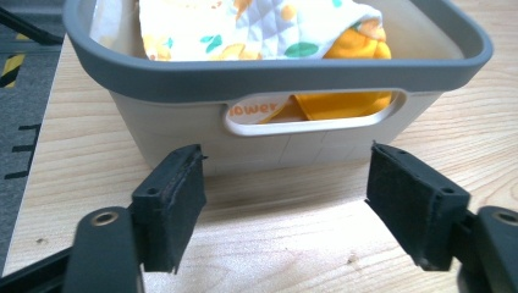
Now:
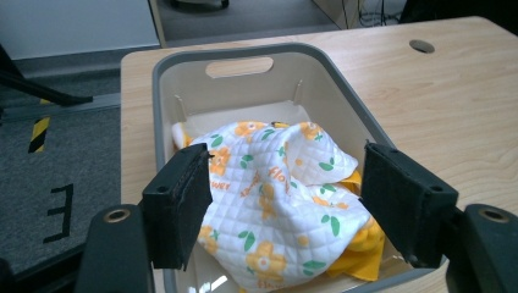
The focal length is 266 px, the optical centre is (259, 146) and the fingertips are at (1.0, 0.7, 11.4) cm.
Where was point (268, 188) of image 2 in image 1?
out of view
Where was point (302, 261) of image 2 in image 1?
[283, 49]
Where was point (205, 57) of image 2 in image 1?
out of view
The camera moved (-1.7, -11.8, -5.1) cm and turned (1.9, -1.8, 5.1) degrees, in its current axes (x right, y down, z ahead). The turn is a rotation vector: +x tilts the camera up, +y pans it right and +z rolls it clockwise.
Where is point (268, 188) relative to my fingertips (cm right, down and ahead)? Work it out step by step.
Same point in image 1: out of view, so can't triangulate
Depth ≈ 18.7 cm
Right of the camera = (x - centre x) * depth / focal length = (268 - 259) * 18.7 / 266 = 0.6 cm
Down from the camera = (y - centre y) * depth / focal length = (188 - 146) * 18.7 / 266 = 3.0 cm
Offset = (right, down, depth) - fingertips = (0.6, 3.0, 18.7) - (1.0, 0.7, 11.4) = (-0.4, 2.3, 7.3) cm
If I closed now, would that point be between the fingertips? no
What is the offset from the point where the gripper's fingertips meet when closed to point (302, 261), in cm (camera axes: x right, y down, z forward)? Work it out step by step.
Same point in image 1: (283, 49)
Lens distortion: small
Corrected for the turn = (283, 49) rotated by (-1.9, 1.8, -5.1) degrees = (283, 57)
Parallax in y = 57 - 261 = -204 px
Pixels from centre = 57 - 146 = -89 px
Depth = (focal length * move down - pixels from centre * move ahead) / parallax = (266 * (-11.8) - (-89) * (-5.1)) / (-204) = (-3138.8 - 453.9) / (-204) = -3592.7 / (-204) = 17.6 cm
Right of the camera = (x - centre x) * depth / focal length = (302 - 259) * 17.6 / 266 = 2.8 cm
Down from the camera = (y - centre y) * depth / focal length = (261 - 146) * 17.6 / 266 = 7.6 cm
Offset = (right, down, depth) - fingertips = (2.8, 7.6, 17.6) - (1.0, 0.7, 11.4) = (1.8, 6.9, 6.2) cm
If I closed now, would that point be between the fingertips? no
